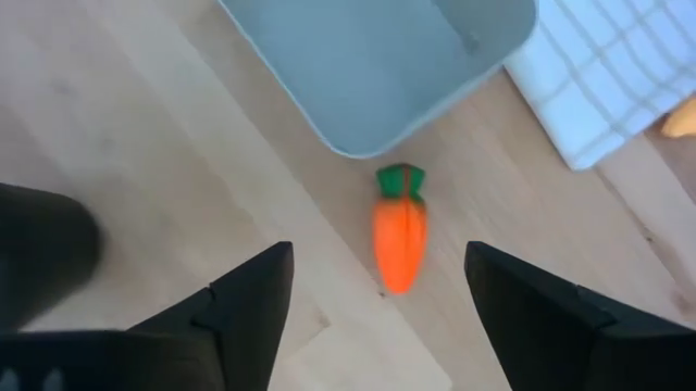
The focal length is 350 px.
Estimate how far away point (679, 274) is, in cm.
26.2
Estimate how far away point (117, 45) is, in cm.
26.7
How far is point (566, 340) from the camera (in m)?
0.065
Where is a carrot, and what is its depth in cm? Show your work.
Pixel: (399, 218)
Edges: (400, 164), (400, 293)
Size in pixels = 293 − 164 = 129 px
True size ≈ 9.1 cm
Distance from the camera = focal length × true size ÷ size in pixels = 350 × 9.1 ÷ 129 = 24.7 cm
